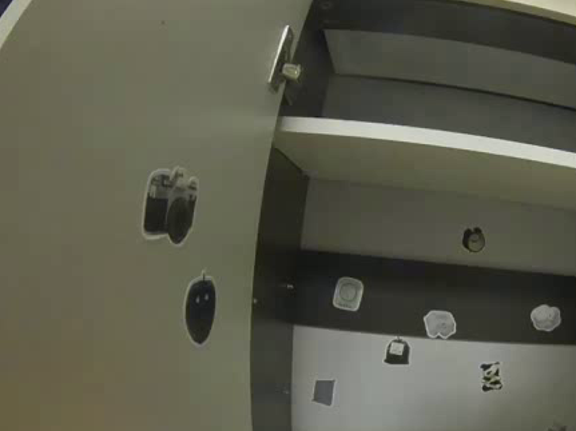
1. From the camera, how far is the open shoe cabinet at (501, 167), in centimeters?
around 35.0 cm
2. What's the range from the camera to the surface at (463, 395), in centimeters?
around 50.9 cm
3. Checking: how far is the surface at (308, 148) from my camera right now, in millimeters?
around 412 mm
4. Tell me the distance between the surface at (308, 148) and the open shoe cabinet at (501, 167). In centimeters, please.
around 18.4 cm
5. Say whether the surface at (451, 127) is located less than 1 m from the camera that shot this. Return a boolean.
true
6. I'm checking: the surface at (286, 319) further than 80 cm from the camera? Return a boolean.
false
